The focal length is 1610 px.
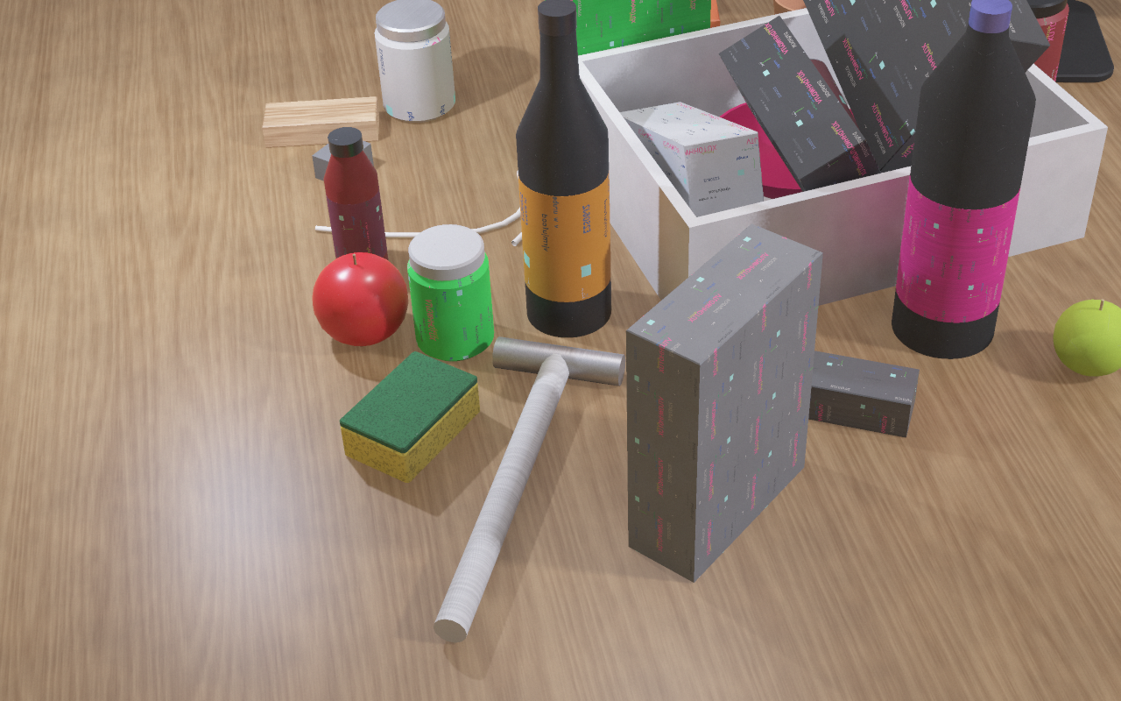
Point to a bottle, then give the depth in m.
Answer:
[564, 188], 1.307 m

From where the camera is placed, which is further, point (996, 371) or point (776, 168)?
point (776, 168)

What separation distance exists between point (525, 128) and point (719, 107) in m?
0.383

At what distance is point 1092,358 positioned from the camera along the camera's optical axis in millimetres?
1311

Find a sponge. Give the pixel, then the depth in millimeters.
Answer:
(410, 416), 1278 millimeters

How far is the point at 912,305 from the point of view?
1354 millimetres

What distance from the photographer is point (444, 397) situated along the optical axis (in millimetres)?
1294

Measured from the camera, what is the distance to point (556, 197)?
4.307ft

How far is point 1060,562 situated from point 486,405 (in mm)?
472

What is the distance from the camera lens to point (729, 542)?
1.209 meters

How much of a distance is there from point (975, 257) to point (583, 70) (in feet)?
1.409

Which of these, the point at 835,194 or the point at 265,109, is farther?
the point at 265,109

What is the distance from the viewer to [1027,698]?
1096mm

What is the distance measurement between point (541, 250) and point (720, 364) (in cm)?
32.0

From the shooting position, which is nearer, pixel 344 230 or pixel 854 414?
pixel 854 414

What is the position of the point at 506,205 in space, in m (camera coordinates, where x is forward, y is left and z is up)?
(1.566, 0.053, 0.141)

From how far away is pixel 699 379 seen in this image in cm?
105.7

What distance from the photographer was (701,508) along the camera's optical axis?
45.00 inches

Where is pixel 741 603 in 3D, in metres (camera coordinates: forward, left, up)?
(1.169, -0.132, -0.184)
